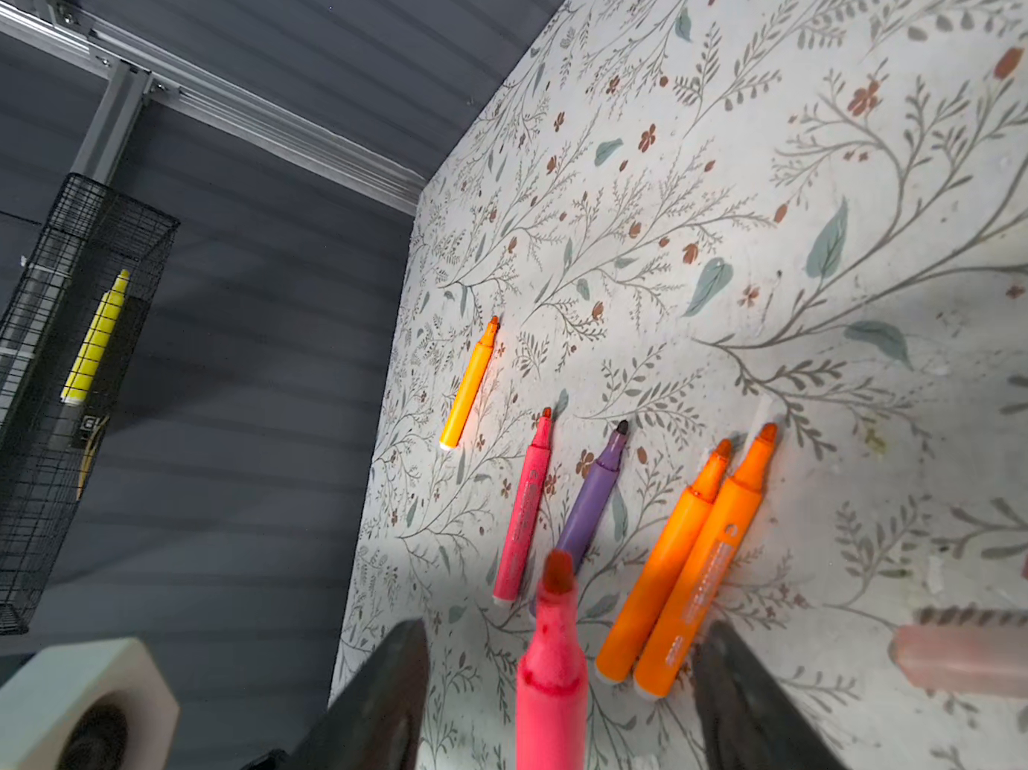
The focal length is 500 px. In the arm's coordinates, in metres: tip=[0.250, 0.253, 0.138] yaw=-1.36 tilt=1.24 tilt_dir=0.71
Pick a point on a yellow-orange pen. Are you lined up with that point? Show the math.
Yellow-orange pen: at (469, 385)
Where the gripper would land if it went straight down: (560, 650)
Gap right in the picture ≈ -0.279 m
Gap up in the picture ≈ 0.201 m
Picture right, in the arm's axes = (cos(yaw), sin(yaw)) = (cos(-1.36), sin(-1.36)) = (0.209, -0.978)
Picture up, in the arm's axes = (-sin(yaw), cos(yaw)) = (0.978, 0.209)
Move = gap right × picture right + gap up × picture up = -0.279 × (0.209, -0.978) + 0.201 × (0.978, 0.209) = (0.138, 0.315) m
Goal = tip + move = (0.250, 0.253) + (0.138, 0.315) = (0.388, 0.568) m
Length of the move = √(0.138² + 0.315²) = 0.344 m
Lined up (within 0.02 m)? 0.344 ≥ 0.02, so no
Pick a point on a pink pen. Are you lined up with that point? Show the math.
Pink pen: at (528, 507)
Where the gripper would land if it went straight down: (560, 650)
Gap right in the picture ≈ -0.190 m
Gap up in the picture ≈ 0.082 m
Picture right, in the arm's axes = (cos(yaw), sin(yaw)) = (cos(-1.36), sin(-1.36)) = (0.209, -0.978)
Picture up, in the arm's axes = (-sin(yaw), cos(yaw)) = (0.978, 0.209)
Move = gap right × picture right + gap up × picture up = -0.190 × (0.209, -0.978) + 0.082 × (0.978, 0.209) = (0.040, 0.203) m
Goal = tip + move = (0.250, 0.253) + (0.040, 0.203) = (0.290, 0.456) m
Length of the move = √(0.040² + 0.203²) = 0.207 m
Lined up (within 0.02 m)? 0.207 ≥ 0.02, so no
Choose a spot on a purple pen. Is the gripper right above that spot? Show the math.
Purple pen: at (594, 492)
Where the gripper would land if it went straight down: (560, 650)
Gap right in the picture ≈ -0.121 m (measured in the arm's xy plane; from this camera angle, the point appears right of the landing spot)
Gap up in the picture ≈ 0.075 m
Picture right, in the arm's axes = (cos(yaw), sin(yaw)) = (cos(-1.36), sin(-1.36)) = (0.209, -0.978)
Picture up, in the arm's axes = (-sin(yaw), cos(yaw)) = (0.978, 0.209)
Move = gap right × picture right + gap up × picture up = -0.121 × (0.209, -0.978) + 0.075 × (0.978, 0.209) = (0.048, 0.134) m
Goal = tip + move = (0.250, 0.253) + (0.048, 0.134) = (0.298, 0.387) m
Length of the move = √(0.048² + 0.134²) = 0.142 m
Lined up (within 0.02 m)? 0.142 ≥ 0.02, so no
